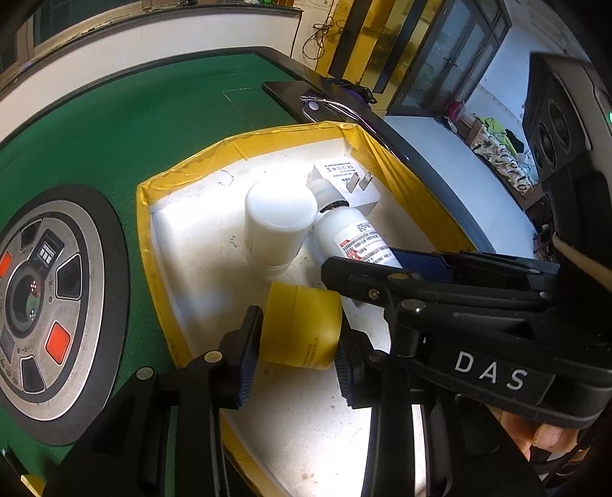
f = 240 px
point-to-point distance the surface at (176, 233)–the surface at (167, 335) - 8 cm
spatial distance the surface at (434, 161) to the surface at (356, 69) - 138 cm
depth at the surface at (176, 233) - 14 cm
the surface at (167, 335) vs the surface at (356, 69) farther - The surface at (356, 69)
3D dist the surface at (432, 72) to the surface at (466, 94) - 144 cm
